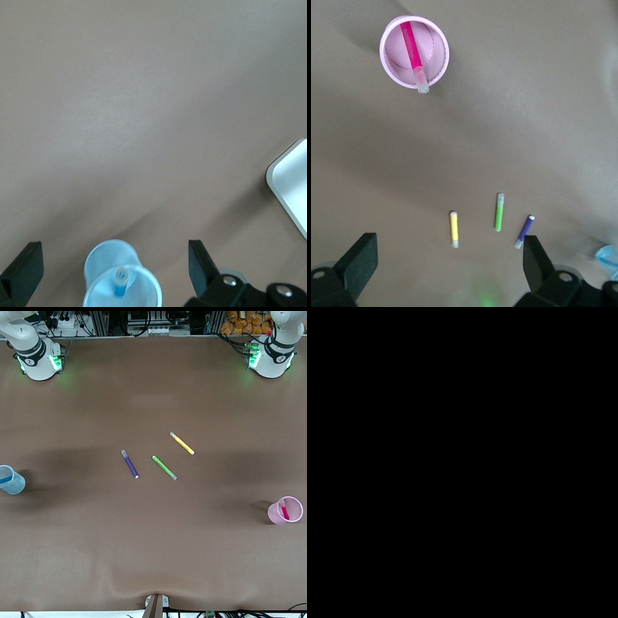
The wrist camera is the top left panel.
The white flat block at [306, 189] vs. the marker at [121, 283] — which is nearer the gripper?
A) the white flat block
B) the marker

B

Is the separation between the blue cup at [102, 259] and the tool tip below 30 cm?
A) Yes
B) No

A

